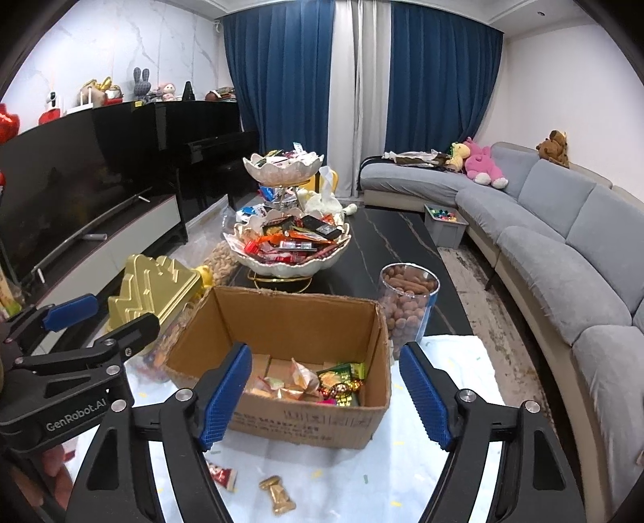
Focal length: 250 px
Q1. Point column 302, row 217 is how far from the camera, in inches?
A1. 25.3

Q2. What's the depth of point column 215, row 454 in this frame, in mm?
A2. 256

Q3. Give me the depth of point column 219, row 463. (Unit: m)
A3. 0.246

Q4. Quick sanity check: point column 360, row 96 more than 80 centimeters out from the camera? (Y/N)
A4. Y

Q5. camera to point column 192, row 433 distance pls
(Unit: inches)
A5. 2.4

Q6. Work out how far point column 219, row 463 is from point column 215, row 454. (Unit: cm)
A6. 1.6

